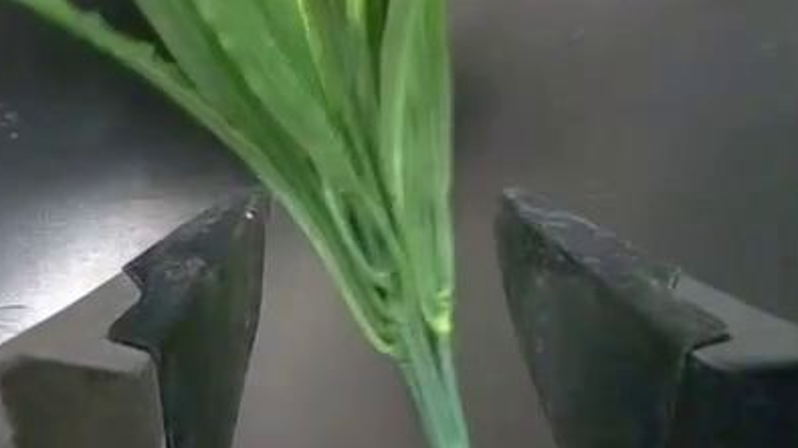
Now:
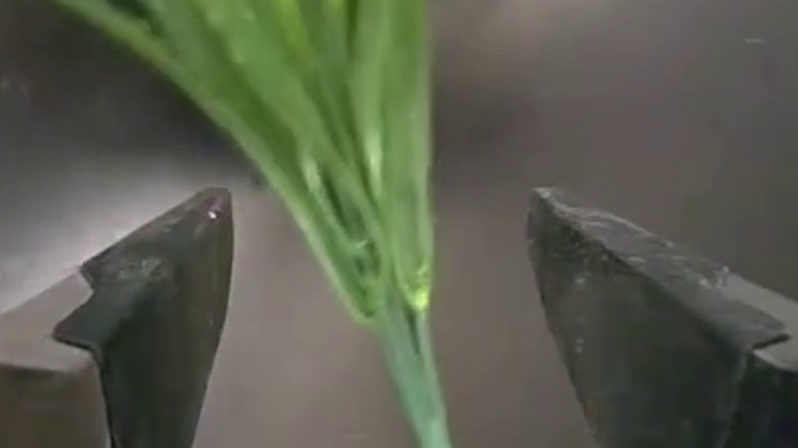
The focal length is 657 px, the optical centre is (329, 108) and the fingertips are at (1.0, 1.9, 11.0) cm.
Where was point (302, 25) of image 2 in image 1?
[324, 51]
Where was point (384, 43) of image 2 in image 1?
[408, 68]
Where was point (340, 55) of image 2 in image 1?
[363, 81]
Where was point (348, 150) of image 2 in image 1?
[370, 179]
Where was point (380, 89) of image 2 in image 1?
[405, 117]
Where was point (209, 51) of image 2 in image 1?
[223, 77]
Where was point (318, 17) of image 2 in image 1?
[339, 40]
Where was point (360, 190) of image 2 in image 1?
[383, 218]
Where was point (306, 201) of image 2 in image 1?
[325, 231]
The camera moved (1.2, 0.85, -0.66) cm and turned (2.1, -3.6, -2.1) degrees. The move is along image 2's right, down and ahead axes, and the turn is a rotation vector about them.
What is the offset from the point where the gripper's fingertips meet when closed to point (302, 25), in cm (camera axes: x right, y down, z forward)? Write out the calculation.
Match in image 1: (324, 51)
Lens distortion: small
Corrected for the turn = (324, 51) rotated by (-2.1, 3.6, 2.1) degrees = (367, 76)
Disparity in x = 367 - 302 = 65 px
Pixels from centre = 367 - 329 = 38 px
Depth = (focal length * move right - pixels from centre * move ahead) / disparity = (657 * 1.2 - 38 * (-0.66)) / 65 = (788.4 - (-25.08)) / 65 = 813.48 / 65 = 12.5 cm
Right of the camera = (x - centre x) * depth / focal length = (302 - 329) * 12.5 / 657 = -0.5 cm
Down from the camera = (y - centre y) * depth / focal length = (25 - 108) * 12.5 / 657 = -1.6 cm
From the fingertips = (right, down, depth) - fingertips = (-0.5, -1.6, 12.5) - (1.0, 1.9, 11.0) = (-1.5, -3.5, 1.5) cm
Between the fingers? no
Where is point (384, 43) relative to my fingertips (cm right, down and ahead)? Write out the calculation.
Match in image 1: (408, 68)
Lens distortion: small
Corrected for the turn = (408, 68) rotated by (-2.1, 3.6, 2.1) degrees = (451, 96)
Disparity in x = 451 - 384 = 67 px
Pixels from centre = 451 - 329 = 122 px
Depth = (focal length * move right - pixels from centre * move ahead) / disparity = (657 * 1.2 - 122 * (-0.66)) / 67 = (788.4 - (-80.52)) / 67 = 868.92 / 67 = 13.0 cm
Right of the camera = (x - centre x) * depth / focal length = (384 - 329) * 13.0 / 657 = 1.1 cm
Down from the camera = (y - centre y) * depth / focal length = (43 - 108) * 13.0 / 657 = -1.3 cm
From the fingertips = (right, down, depth) - fingertips = (1.1, -1.3, 13.0) - (1.0, 1.9, 11.0) = (0.1, -3.2, 2.0) cm
Between the fingers? no
